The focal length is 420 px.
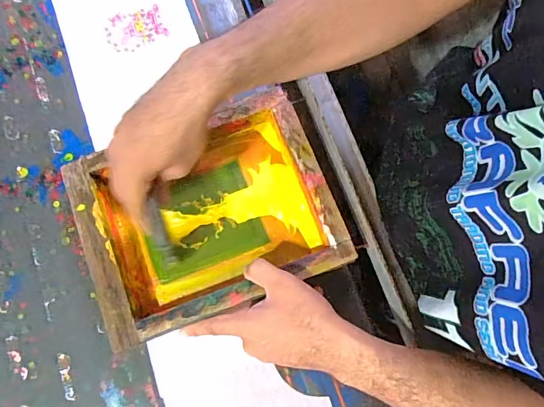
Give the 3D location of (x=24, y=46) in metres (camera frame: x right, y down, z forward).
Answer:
(-0.319, -0.203, 0.537)

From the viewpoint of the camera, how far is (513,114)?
252 mm

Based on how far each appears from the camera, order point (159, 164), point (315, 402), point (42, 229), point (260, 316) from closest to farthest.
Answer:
1. point (159, 164)
2. point (260, 316)
3. point (315, 402)
4. point (42, 229)

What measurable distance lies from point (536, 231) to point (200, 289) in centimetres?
33.3

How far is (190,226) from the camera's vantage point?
1.592ft

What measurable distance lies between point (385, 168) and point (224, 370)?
0.926 ft

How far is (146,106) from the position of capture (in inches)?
14.01

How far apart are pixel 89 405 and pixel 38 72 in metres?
0.405

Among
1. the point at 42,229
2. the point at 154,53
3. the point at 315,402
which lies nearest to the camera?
the point at 315,402

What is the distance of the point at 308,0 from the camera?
0.350 meters

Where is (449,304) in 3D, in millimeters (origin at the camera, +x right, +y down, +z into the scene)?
(152, 86, 356)

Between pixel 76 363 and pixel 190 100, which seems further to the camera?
pixel 76 363

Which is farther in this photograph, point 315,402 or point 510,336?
point 315,402

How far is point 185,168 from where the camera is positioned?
14.82 inches

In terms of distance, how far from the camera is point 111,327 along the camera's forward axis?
0.423m

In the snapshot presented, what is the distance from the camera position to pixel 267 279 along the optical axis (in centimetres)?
40.7

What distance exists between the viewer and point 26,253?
481mm

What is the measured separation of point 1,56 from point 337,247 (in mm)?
486

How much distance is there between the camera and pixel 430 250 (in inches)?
15.12

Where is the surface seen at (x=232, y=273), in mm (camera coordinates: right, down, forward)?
(-45, 80, 474)

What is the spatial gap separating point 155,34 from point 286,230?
0.306 metres

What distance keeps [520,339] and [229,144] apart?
354 mm

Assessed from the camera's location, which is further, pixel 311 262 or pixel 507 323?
pixel 311 262
